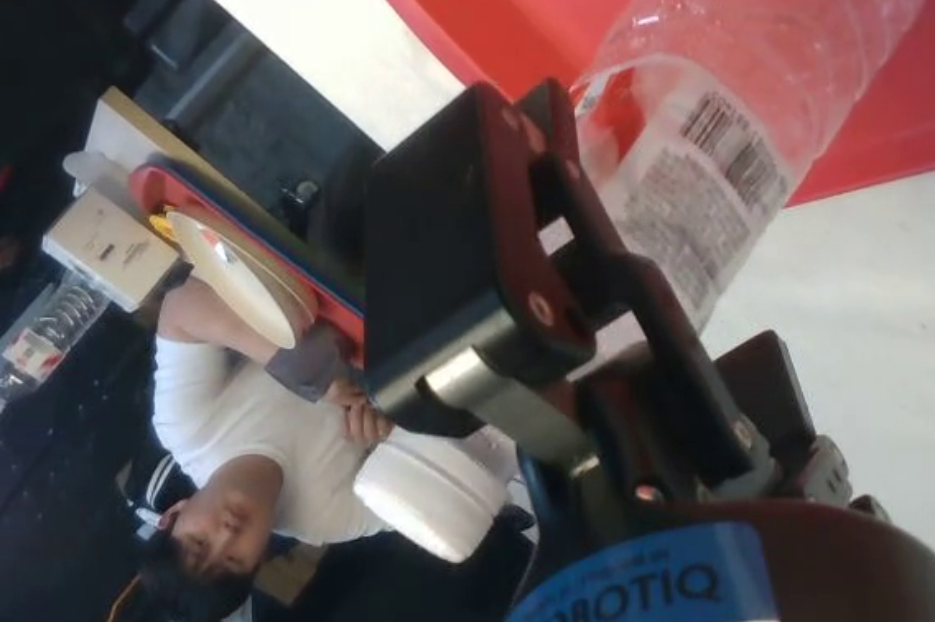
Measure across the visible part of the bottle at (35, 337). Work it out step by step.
Real size: about 7.0 cm
Edge pixels: (20, 324), (61, 361)
Size in pixels = sqrt((61 - 20)^2 + (361 - 324)^2) = 55 px
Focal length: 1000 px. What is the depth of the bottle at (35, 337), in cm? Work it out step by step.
Depth = focal length * real size / size in pixels = 1000 * 7.0 / 55 = 127.3 cm
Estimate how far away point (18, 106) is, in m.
1.084
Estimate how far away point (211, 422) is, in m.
1.830
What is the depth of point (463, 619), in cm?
296.8
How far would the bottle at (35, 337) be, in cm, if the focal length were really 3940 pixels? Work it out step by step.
Depth = focal length * real size / size in pixels = 3940 * 7.0 / 55 = 501.5 cm
